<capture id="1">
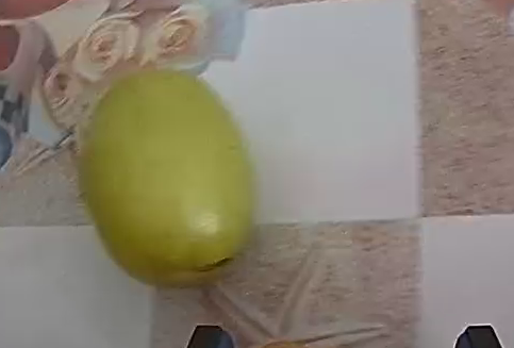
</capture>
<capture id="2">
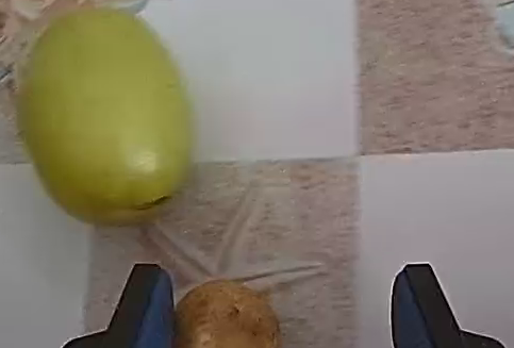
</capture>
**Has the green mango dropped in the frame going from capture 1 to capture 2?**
no

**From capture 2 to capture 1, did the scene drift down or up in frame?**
down

